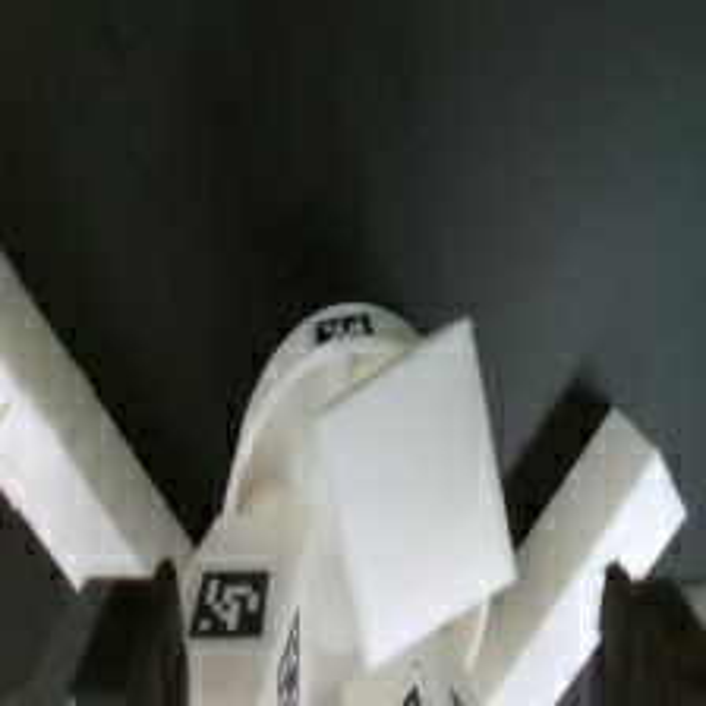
Which lies at the greater depth: the point at (616, 269) or the tagged leg near (241, 600)?
=> The point at (616, 269)
ok so the point at (222, 445) and the point at (278, 572), which one is further away from the camera in this shot
=> The point at (222, 445)
distance camera the point at (619, 430)
No need to be exact. Write numbers in words.
=> Eight inches
Report the depth value at the point at (647, 515). No need to be exact. Write numbers in words.
=> Seven inches
What's the 3D distance the point at (127, 234) to the tagged leg near (241, 600)? No need to be exact. Write numbers in words.
=> Four inches
